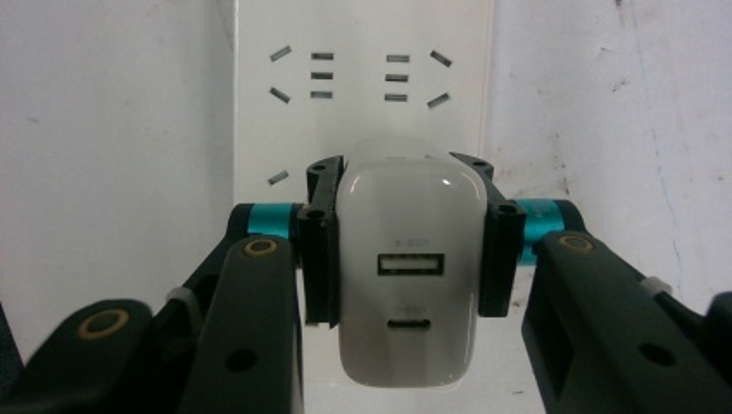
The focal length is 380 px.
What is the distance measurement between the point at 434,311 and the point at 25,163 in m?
0.191

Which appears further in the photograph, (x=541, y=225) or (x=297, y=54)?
(x=297, y=54)

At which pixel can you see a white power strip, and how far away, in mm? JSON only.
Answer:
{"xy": [361, 95], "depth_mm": 126}

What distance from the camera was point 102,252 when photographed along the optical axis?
17.0 centimetres

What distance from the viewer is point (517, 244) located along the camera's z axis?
8.7 cm

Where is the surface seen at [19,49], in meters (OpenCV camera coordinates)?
(-0.148, -0.068, 0.160)

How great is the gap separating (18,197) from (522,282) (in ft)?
0.748

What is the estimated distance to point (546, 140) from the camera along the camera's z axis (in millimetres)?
152

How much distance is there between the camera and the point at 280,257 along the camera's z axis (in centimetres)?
7.5

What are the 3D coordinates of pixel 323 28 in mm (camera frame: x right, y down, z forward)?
(-14, -60, 124)

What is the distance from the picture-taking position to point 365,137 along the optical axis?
0.128m

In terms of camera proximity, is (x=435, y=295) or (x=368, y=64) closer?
(x=435, y=295)

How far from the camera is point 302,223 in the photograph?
0.085 meters

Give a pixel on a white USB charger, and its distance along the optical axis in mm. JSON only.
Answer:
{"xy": [408, 276], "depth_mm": 90}

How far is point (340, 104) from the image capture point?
12.7 centimetres

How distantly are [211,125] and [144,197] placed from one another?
4.5 cm

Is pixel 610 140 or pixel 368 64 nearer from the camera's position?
pixel 368 64

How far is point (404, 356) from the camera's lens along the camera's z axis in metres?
0.096

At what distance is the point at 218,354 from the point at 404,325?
52 mm
